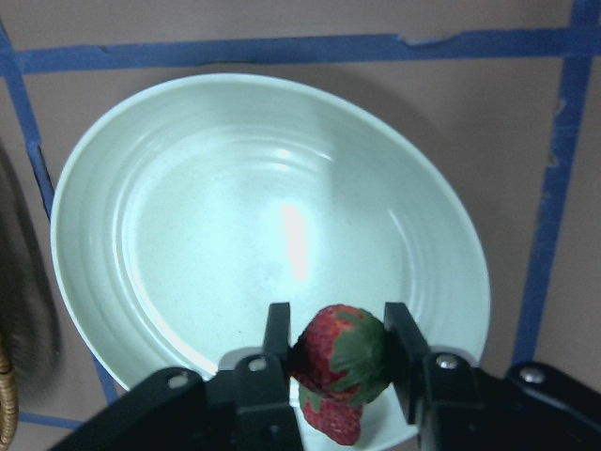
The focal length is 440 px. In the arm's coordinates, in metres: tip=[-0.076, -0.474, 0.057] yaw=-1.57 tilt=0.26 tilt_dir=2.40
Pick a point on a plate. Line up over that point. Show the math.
Plate: pixel (223, 194)
Going straight down, the gripper lands at: (339, 330)
Gap right in the image ≈ -0.059 m
Gap up in the image ≈ 0.034 m
Image right, in the arm's axes = (cos(yaw), sin(yaw)) = (cos(-1.57), sin(-1.57)) = (0.001, -1.000)
Image up, in the arm's axes = (-sin(yaw), cos(yaw)) = (1.000, 0.001)
Move = gap right × image right + gap up × image up = -0.059 × (0.001, -1.000) + 0.034 × (1.000, 0.001) = (0.034, 0.059) m
Target = tip + move = (-0.076, -0.474) + (0.034, 0.059) = (-0.042, -0.415) m
Distance to move = √(0.034² + 0.059²) = 0.068 m
Lined up already (within 0.02 m)? 0.068 ≥ 0.02, so no
